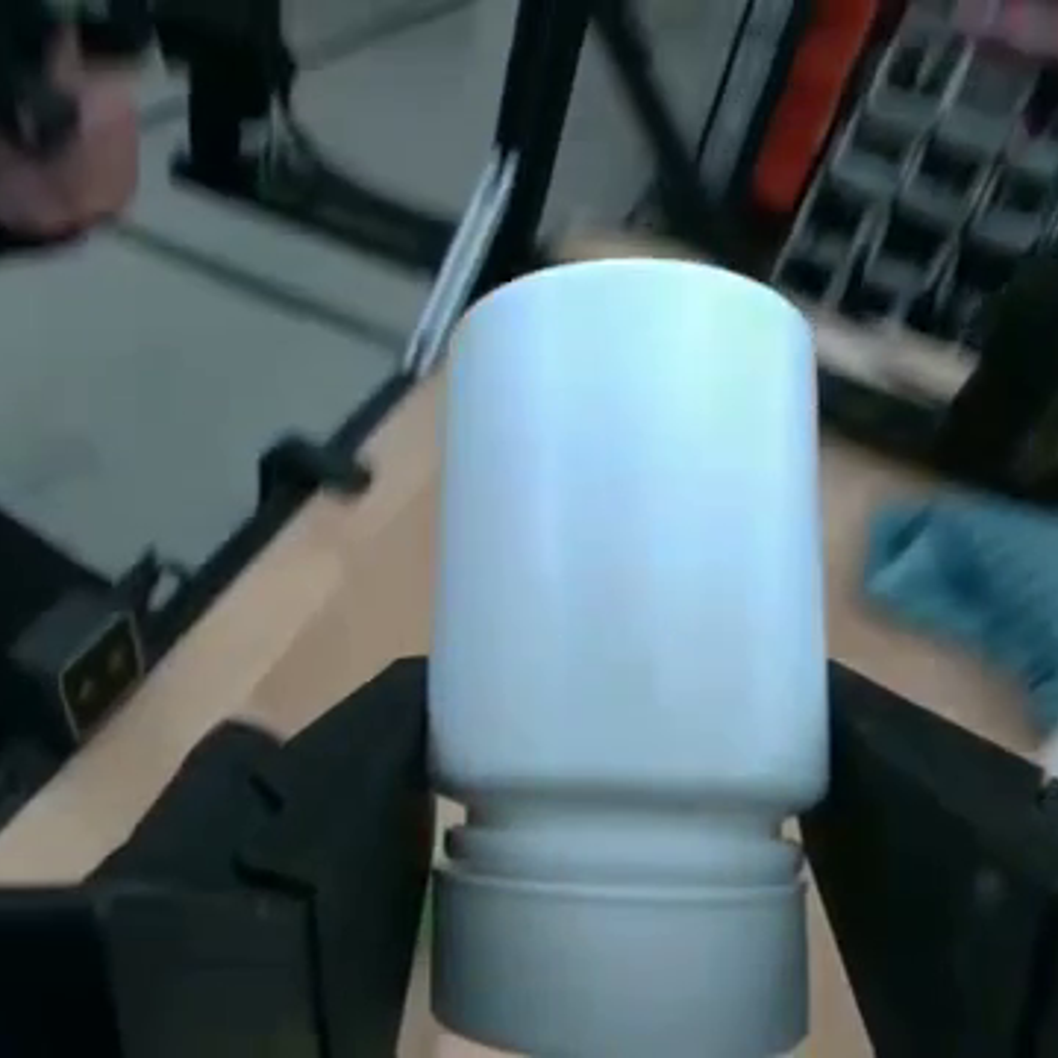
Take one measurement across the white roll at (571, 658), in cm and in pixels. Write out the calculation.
Real span ≈ 3.8 cm
Opposite edges: (430, 658), (824, 658)
Apparent span = 824 - 430 = 394 px
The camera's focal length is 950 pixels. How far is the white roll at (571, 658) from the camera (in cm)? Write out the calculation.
Distance = focal length * real span / apparent span = 950 * 3.8 / 394 = 9.2 cm
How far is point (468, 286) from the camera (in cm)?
63.4
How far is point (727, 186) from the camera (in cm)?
239.8
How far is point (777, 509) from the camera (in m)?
0.09
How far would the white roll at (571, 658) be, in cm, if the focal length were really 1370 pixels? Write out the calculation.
Distance = focal length * real span / apparent span = 1370 * 3.8 / 394 = 13.2 cm
